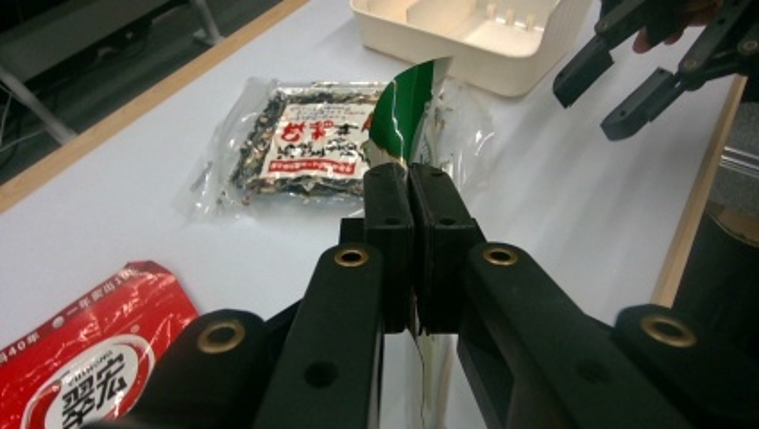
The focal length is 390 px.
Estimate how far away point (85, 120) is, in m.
1.537
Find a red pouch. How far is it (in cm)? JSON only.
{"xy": [77, 365], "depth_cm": 25.9}
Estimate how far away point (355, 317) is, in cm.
6.2
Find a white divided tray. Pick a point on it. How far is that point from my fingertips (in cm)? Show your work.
Where the fingertips would meet: pixel (396, 198), depth ≈ 10.8 cm
White divided tray: pixel (507, 38), depth ≈ 43.8 cm
Ahead = object depth − fingertip depth = 43.8 − 10.8 = 33.0 cm
Right of the fingertips ≈ 14.0 cm
Down from the fingertips ≈ -19.6 cm
Straight-line distance = √(ahead² + right² + down²) = √(33.0² + 14.0² + (-19.6)²) = 40.9 cm
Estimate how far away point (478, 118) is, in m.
0.360
